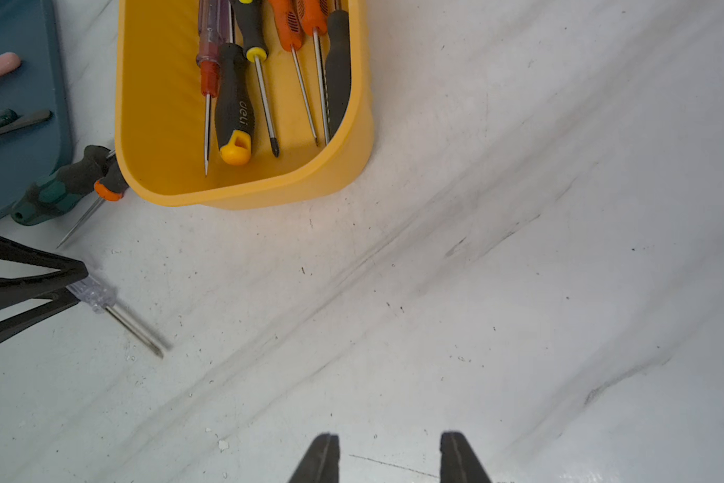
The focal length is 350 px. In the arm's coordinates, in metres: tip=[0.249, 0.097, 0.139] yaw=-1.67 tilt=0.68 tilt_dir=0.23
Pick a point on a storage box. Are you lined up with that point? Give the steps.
Storage box: at (155, 99)
Spot straight below the gripper: (442, 377)
Gap right in the image ≈ -0.192 m
Gap up in the image ≈ 0.171 m
Image right, in the arm's axes = (cos(yaw), sin(yaw)) = (cos(-1.67), sin(-1.67)) = (-0.099, -0.995)
Image up, in the arm's axes = (-sin(yaw), cos(yaw)) = (0.995, -0.099)
Move = gap right * image right + gap up * image up = -0.192 * (-0.099, -0.995) + 0.171 * (0.995, -0.099) = (0.189, 0.174) m
Target = tip + move = (0.249, 0.097) + (0.189, 0.174) = (0.438, 0.271) m
Distance to move = sqrt(0.189^2 + 0.174^2) = 0.257 m
Lined up (within 0.02 m)? 0.257 >= 0.02, so no
